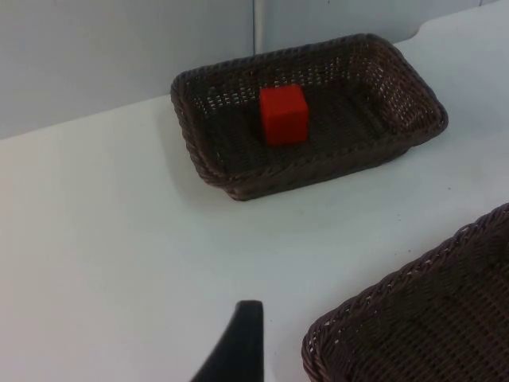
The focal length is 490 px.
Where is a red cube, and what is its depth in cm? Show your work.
Position in the image: (285, 111)
Opposite edges: (281, 87), (288, 144)
Size in the image = sqrt((288 - 281)^2 + (144 - 87)^2) = 57 px
Actual size: about 6.8 cm
Depth = focal length * actual size / size in the image = 490 * 6.8 / 57 = 58.5 cm
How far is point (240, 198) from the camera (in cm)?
56.1
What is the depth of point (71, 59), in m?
0.588
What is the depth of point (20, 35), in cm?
54.3
